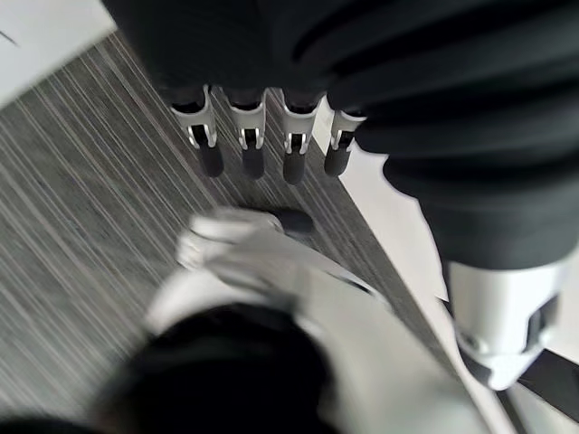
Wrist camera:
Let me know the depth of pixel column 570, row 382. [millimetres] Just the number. 313
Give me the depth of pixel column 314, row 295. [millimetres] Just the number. 193
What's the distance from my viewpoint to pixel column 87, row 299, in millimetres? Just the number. 596
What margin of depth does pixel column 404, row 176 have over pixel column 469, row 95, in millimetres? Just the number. 36
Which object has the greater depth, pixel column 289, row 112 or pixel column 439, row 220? pixel column 289, row 112
